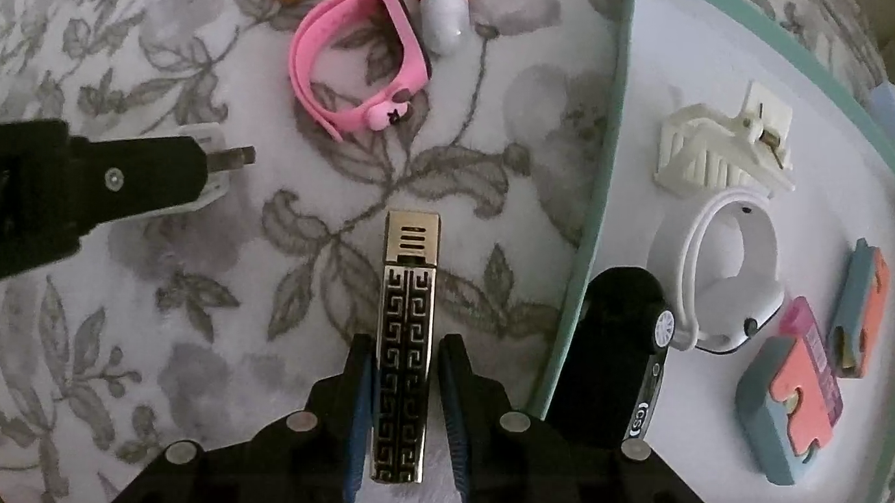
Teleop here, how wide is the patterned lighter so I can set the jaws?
16 millimetres.
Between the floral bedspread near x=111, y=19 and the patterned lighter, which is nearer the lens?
The patterned lighter.
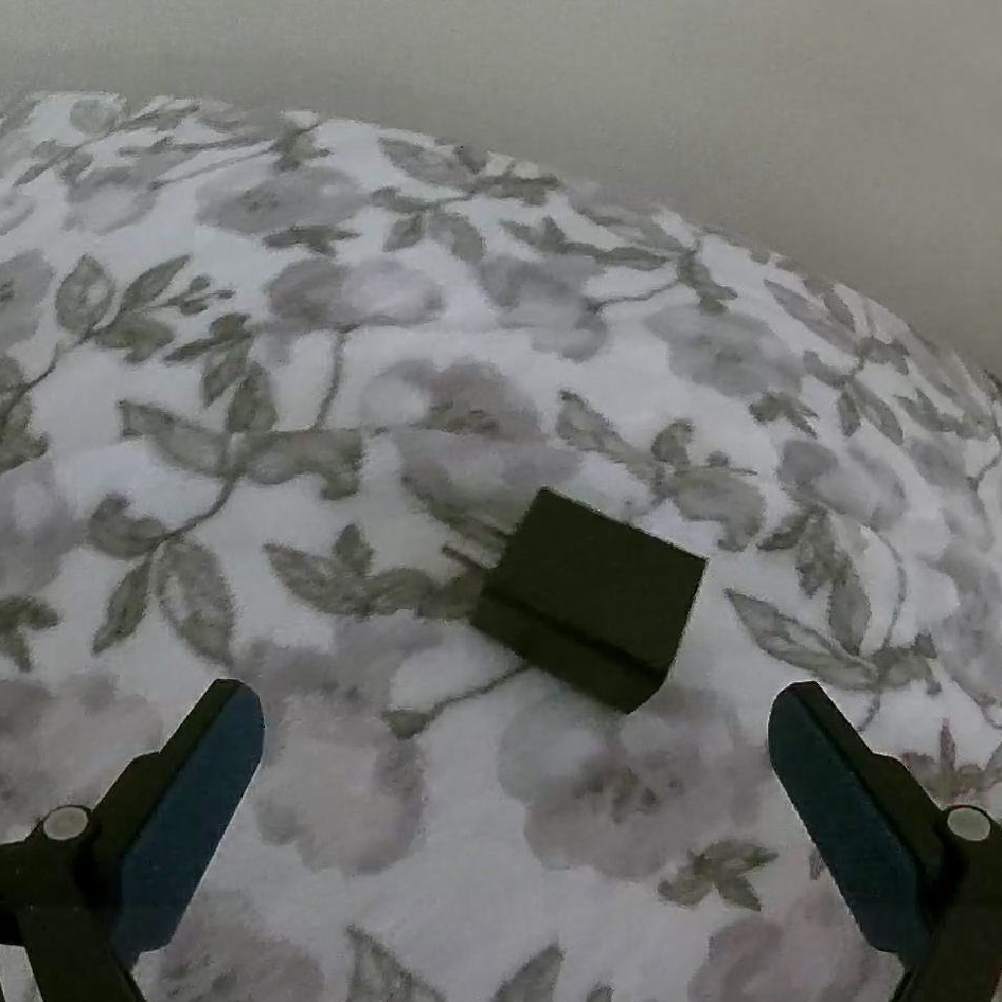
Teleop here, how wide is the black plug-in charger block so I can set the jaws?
51 millimetres.
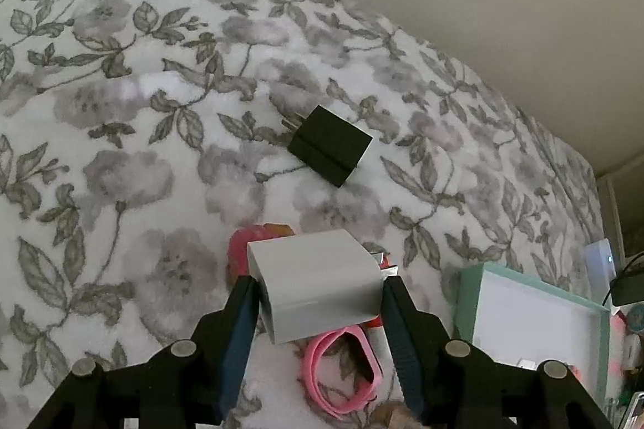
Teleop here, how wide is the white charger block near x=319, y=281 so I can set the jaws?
41 millimetres.
